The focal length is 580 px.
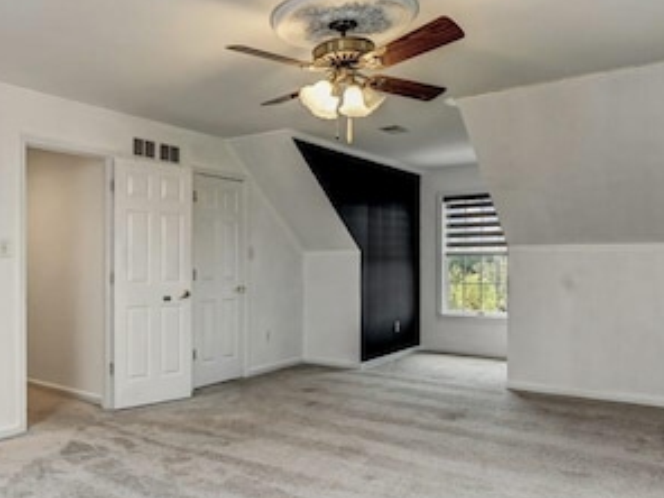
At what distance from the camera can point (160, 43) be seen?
127 inches

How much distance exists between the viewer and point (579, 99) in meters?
4.61

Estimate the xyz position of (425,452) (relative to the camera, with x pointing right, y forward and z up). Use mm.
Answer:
(555, 3952, -1320)

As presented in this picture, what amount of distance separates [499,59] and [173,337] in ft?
11.0

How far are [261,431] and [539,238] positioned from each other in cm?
337

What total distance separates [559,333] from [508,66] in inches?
115

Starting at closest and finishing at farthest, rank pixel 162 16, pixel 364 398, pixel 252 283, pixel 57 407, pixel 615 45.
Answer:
pixel 162 16 → pixel 615 45 → pixel 57 407 → pixel 364 398 → pixel 252 283

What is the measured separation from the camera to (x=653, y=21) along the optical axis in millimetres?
3511

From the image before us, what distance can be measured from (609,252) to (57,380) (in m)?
5.24

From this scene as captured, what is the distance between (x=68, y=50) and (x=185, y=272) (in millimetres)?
2414

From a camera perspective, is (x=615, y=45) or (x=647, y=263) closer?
(x=615, y=45)

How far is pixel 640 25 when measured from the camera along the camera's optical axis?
356 cm

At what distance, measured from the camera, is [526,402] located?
18.1 feet

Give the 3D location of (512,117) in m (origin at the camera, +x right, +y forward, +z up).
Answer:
(1.33, 4.90, 1.02)

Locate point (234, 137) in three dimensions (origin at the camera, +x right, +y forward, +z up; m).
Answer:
(-1.04, 5.87, 1.13)

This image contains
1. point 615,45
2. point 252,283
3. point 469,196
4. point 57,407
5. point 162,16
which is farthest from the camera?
point 469,196

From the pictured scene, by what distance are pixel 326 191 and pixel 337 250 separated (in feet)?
3.29

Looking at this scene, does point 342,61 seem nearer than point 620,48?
Yes

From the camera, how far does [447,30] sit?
258 centimetres

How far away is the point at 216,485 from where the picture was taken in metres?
3.12

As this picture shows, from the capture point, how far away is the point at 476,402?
17.7ft

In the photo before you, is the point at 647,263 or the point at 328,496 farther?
the point at 647,263

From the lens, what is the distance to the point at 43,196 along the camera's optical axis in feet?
16.9
